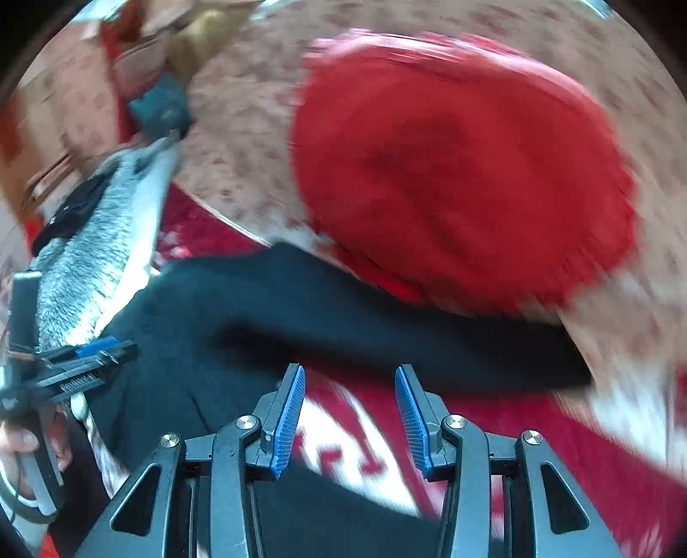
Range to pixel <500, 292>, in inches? 9.5in
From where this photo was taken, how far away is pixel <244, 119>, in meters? 0.428m
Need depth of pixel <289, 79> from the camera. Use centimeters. 37.6cm
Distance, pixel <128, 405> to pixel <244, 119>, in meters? 0.548m
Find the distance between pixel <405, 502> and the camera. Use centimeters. 14.4cm
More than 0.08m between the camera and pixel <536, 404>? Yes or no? yes
